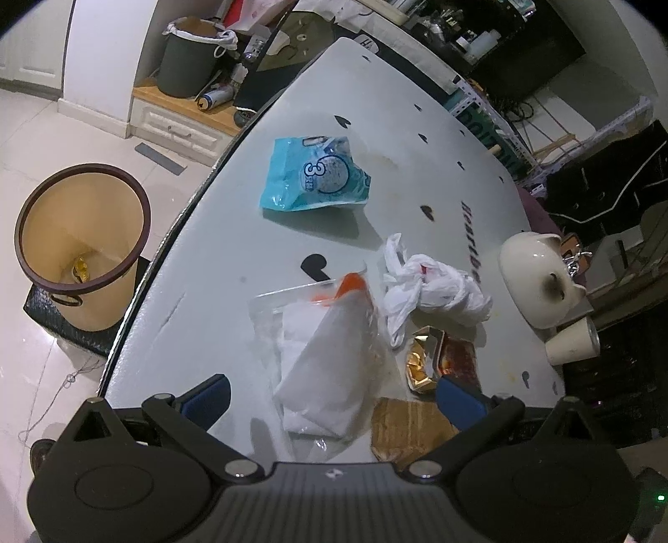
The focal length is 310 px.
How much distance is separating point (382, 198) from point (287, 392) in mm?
260

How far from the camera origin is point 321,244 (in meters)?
0.27

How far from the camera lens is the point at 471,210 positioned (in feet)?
1.65

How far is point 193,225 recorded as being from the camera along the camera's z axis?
0.20 meters

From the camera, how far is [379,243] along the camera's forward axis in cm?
31.3

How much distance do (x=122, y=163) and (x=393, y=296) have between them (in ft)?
3.96

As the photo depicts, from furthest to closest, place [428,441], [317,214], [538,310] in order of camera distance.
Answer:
1. [538,310]
2. [317,214]
3. [428,441]

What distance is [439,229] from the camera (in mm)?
400

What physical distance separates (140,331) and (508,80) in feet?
5.06

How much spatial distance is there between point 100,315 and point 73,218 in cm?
20.9

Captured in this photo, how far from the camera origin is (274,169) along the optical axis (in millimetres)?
260

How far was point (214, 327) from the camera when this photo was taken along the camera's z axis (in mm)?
189

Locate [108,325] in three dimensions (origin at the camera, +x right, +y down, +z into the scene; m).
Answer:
(-0.467, 0.040, 0.525)

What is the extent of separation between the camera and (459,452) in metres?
0.07

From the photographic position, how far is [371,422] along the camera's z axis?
0.23 metres

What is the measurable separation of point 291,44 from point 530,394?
1.12m

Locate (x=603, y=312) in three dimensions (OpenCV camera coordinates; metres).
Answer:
(2.120, 0.047, 1.780)

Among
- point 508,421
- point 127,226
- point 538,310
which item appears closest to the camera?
point 508,421

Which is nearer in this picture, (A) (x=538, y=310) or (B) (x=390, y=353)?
(B) (x=390, y=353)

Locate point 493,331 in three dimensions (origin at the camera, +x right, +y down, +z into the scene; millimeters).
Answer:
(217, 34, 387)

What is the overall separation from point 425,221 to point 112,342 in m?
0.65

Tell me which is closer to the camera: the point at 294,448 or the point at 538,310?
the point at 294,448

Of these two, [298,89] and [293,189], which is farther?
[298,89]
